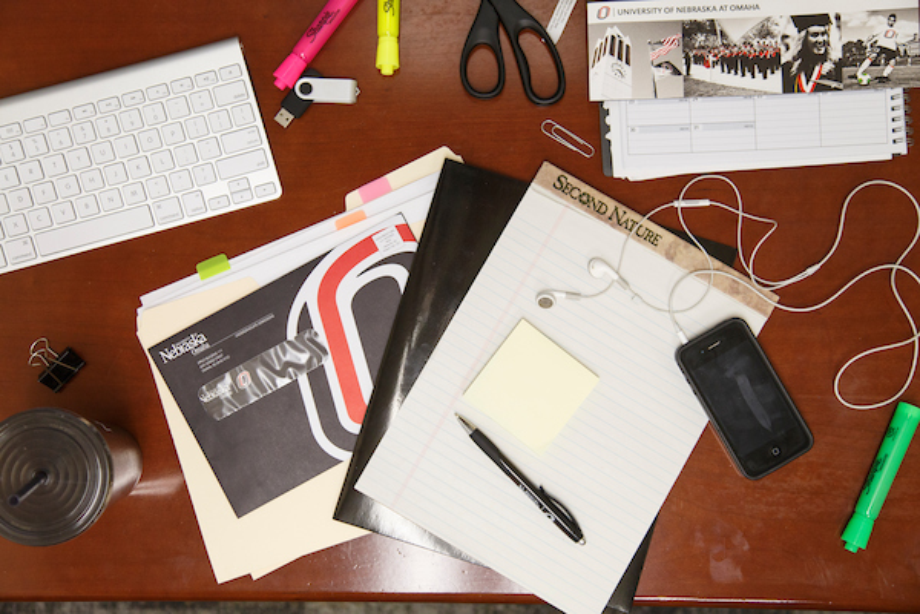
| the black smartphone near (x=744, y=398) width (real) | 0.06 meters |
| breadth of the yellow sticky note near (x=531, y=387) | 0.09 meters |
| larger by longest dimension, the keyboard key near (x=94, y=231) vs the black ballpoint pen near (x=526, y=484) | The black ballpoint pen |
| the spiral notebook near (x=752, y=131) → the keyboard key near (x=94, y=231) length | 0.53 meters |
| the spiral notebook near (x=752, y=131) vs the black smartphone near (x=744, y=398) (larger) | The spiral notebook |
